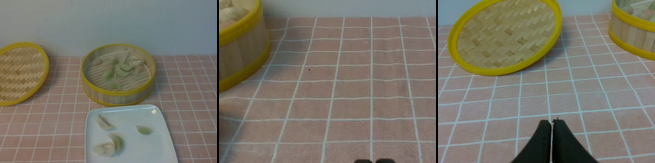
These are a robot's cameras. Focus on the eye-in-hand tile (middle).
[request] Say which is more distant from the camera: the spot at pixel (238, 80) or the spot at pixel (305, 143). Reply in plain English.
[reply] I think the spot at pixel (238, 80).
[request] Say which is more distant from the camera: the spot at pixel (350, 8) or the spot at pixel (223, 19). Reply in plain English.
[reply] I think the spot at pixel (350, 8).
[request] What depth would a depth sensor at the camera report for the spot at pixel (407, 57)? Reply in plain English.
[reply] About 47.5 cm.
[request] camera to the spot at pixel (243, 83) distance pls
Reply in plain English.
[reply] It's 45.1 cm away.
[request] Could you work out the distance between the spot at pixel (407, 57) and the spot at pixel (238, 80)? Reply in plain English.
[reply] I'd say 22.7 cm.
